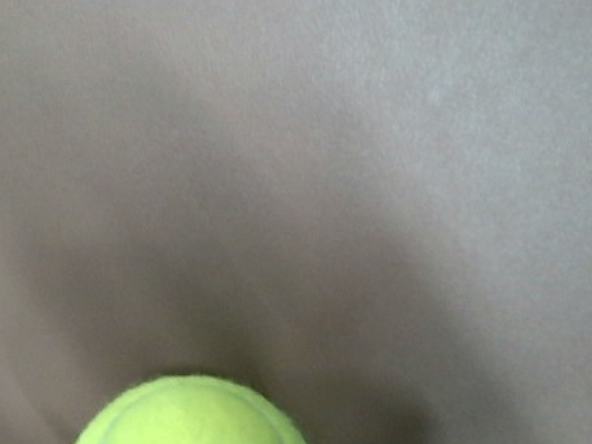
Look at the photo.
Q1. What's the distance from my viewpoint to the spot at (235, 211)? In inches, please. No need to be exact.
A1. 7 in.

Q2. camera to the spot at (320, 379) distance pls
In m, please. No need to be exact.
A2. 0.18 m.

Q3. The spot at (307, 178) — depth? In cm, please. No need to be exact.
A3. 17 cm.

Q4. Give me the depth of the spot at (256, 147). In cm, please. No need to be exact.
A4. 17 cm.

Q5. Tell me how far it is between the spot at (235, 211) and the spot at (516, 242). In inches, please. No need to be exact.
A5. 3 in.

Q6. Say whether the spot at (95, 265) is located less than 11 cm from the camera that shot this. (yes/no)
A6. No.

